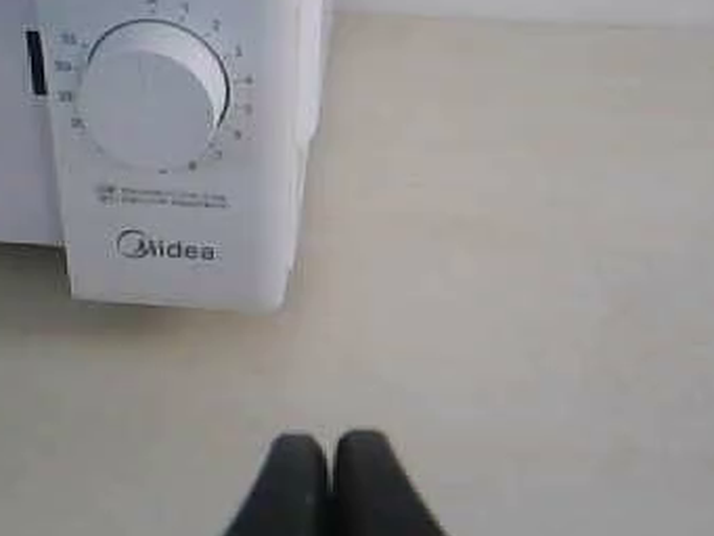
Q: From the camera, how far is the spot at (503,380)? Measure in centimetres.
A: 39.8
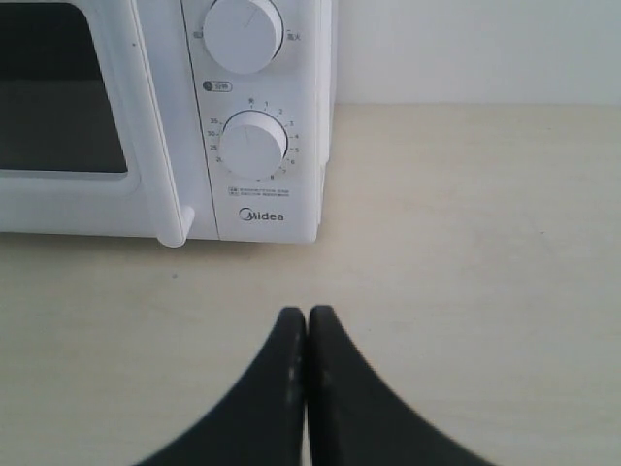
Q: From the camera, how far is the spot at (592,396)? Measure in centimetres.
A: 29.8
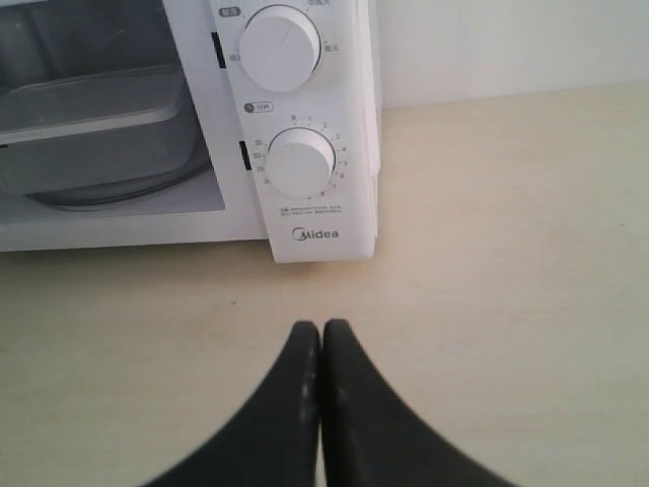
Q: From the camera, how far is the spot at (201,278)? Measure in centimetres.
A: 43.9
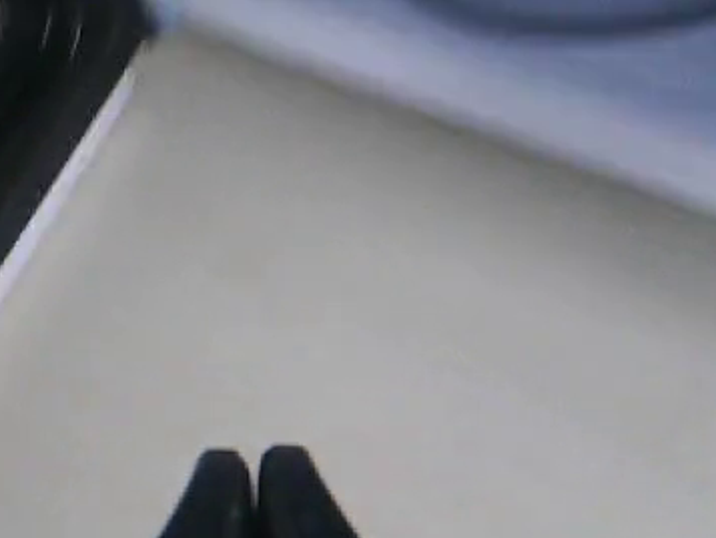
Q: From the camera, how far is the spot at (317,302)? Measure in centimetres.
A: 43.6
